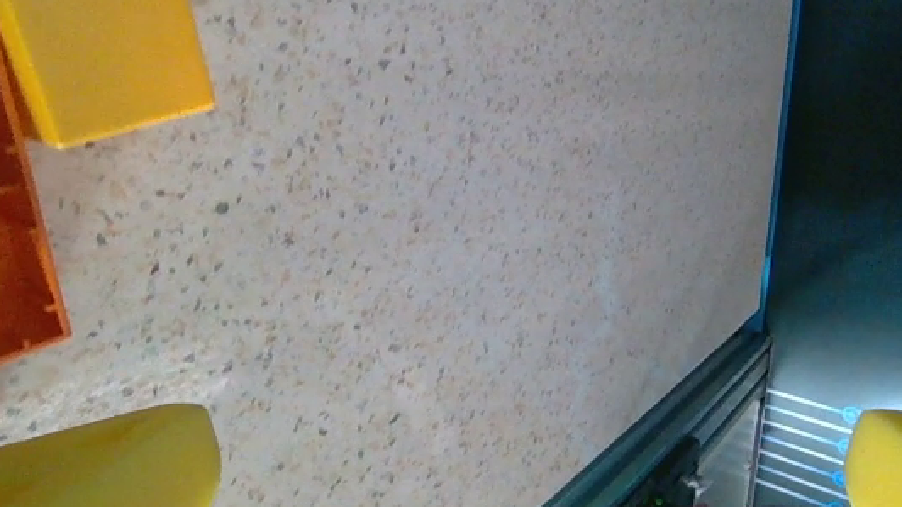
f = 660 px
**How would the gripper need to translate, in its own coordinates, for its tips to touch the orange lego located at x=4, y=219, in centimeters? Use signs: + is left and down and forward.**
9.9, -1.4, 3.8

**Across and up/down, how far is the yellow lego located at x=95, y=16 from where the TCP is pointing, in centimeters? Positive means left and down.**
8.1, -4.8

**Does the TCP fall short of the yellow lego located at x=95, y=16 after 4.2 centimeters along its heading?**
Yes

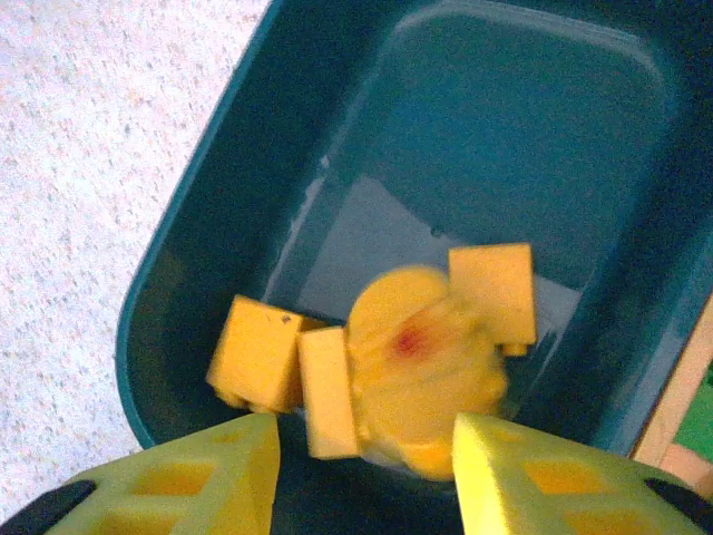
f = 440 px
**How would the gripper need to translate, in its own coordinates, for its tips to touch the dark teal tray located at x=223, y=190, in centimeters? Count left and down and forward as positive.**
5.6, -2.4, 10.4

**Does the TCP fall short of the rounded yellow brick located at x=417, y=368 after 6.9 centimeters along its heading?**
No

